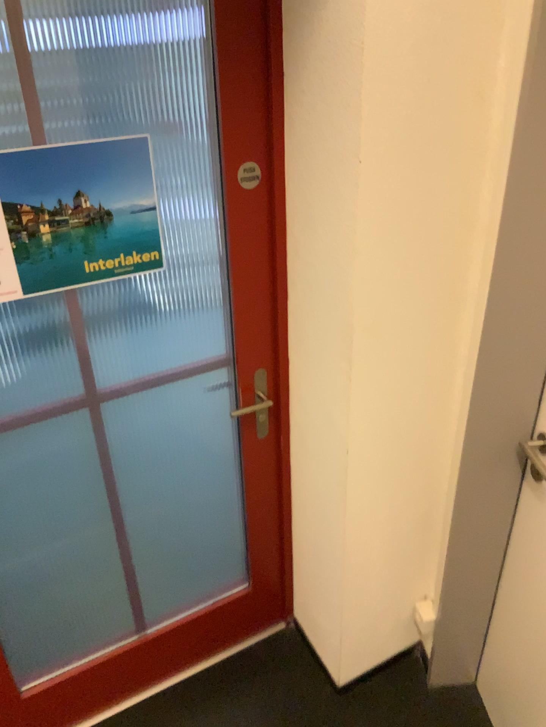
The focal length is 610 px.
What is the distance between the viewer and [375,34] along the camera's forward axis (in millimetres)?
1044

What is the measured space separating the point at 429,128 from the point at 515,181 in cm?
19

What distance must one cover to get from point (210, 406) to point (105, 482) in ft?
1.15

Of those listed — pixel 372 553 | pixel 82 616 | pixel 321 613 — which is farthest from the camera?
pixel 82 616

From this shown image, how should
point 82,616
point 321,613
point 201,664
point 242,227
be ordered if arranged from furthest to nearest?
1. point 82,616
2. point 201,664
3. point 321,613
4. point 242,227

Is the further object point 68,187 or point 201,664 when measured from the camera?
point 201,664

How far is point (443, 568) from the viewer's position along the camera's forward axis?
1.73 m

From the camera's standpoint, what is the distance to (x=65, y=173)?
1.22m

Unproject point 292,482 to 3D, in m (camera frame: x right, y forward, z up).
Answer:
(0.06, 1.83, -0.38)

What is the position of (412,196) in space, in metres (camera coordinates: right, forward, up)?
(0.28, 1.24, 0.32)

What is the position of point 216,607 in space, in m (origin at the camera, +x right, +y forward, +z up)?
(-0.18, 1.99, -0.82)

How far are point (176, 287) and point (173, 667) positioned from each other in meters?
1.55

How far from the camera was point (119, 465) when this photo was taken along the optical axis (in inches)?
64.5

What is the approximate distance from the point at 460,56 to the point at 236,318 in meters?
0.76

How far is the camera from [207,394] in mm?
1677

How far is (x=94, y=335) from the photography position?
8.96ft

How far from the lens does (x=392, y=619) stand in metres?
1.94

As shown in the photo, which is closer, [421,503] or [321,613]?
[421,503]

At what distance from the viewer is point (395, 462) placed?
5.23ft

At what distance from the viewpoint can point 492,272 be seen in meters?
1.28

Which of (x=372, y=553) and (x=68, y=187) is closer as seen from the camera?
(x=68, y=187)

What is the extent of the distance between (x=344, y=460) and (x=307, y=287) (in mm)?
447

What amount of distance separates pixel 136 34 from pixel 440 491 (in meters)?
1.36
